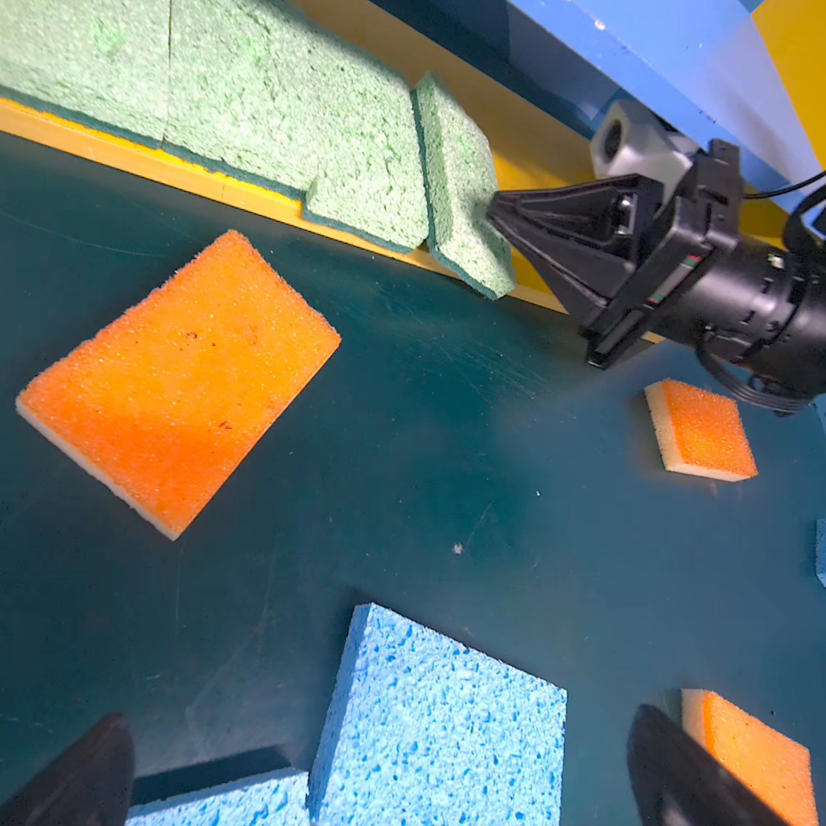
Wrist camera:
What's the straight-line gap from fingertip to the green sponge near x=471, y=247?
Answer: 24.1 centimetres.
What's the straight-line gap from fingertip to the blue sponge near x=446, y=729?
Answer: 13.4 centimetres.
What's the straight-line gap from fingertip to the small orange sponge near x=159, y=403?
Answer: 13.4 centimetres.
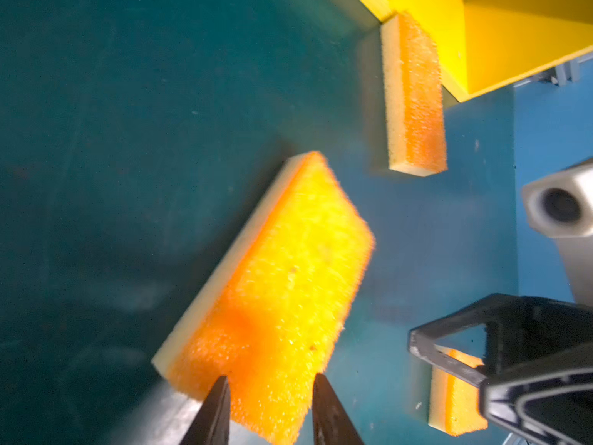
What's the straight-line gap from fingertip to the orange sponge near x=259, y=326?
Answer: 2.0 centimetres.
